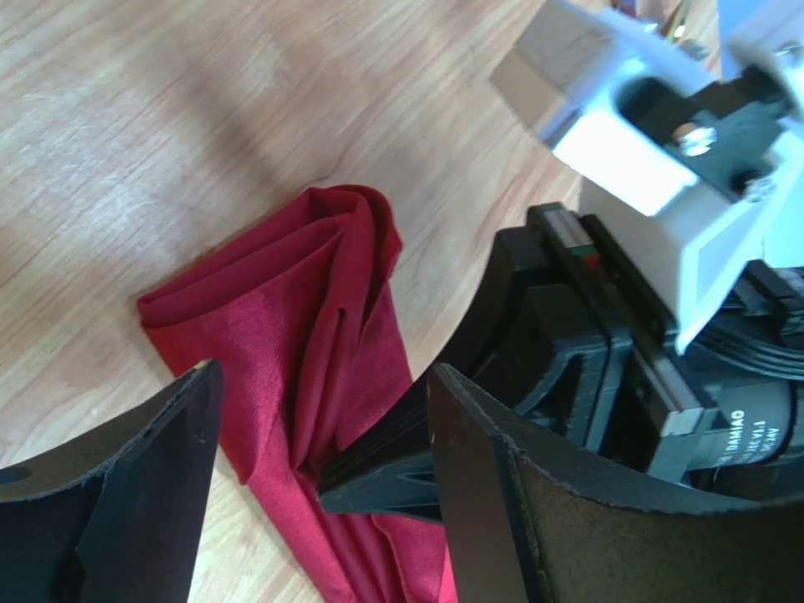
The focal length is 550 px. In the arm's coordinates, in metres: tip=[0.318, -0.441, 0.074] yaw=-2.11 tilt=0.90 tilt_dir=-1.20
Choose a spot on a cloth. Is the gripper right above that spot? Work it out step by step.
Cloth: pixel (280, 308)
Where the gripper would land: (237, 337)
Offset right in the picture: about 0.019 m
Offset up in the picture: about 0.008 m
Picture right, in the arm's axes = (cos(yaw), sin(yaw)) = (cos(-2.11), sin(-2.11)) = (-0.513, -0.858)
Picture up, in the arm's axes = (-sin(yaw), cos(yaw)) = (0.858, -0.513)
Move = offset right * picture right + offset up * picture up = 0.019 * (-0.513, -0.858) + 0.008 * (0.858, -0.513) = (-0.003, -0.020) m
Goal = tip + move = (0.318, -0.441) + (-0.003, -0.020) = (0.315, -0.461) m
Length of the move = sqrt((-0.003)^2 + (-0.020)^2) = 0.02022 m
Lined up (within 0.02 m)? 0.02022 >= 0.02, so no
